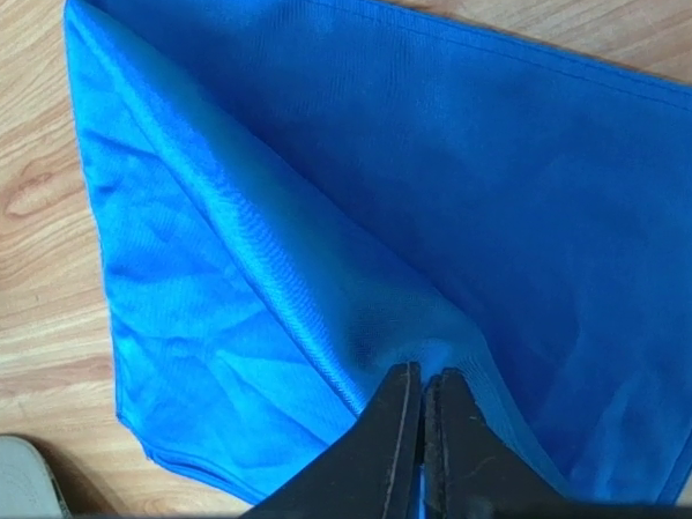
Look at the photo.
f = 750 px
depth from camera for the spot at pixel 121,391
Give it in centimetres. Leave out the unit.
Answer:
39.0
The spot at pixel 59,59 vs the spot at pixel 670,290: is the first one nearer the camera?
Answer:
No.
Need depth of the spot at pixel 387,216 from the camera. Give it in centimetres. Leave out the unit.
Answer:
26.0
